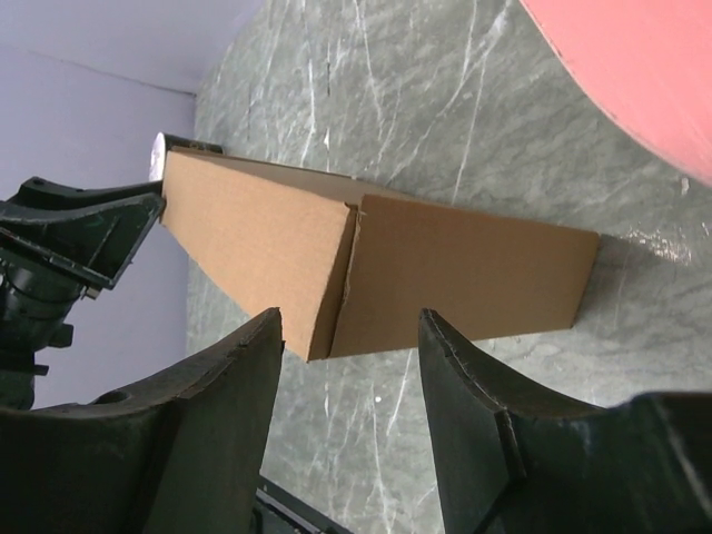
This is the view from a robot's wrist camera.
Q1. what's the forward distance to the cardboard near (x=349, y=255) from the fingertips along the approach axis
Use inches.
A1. Around 0.8 inches

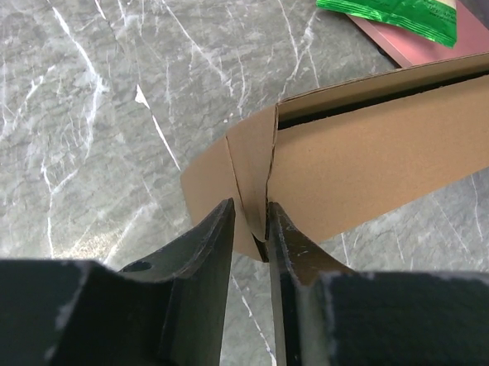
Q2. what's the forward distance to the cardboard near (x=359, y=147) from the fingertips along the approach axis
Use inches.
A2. Around 1.7 inches

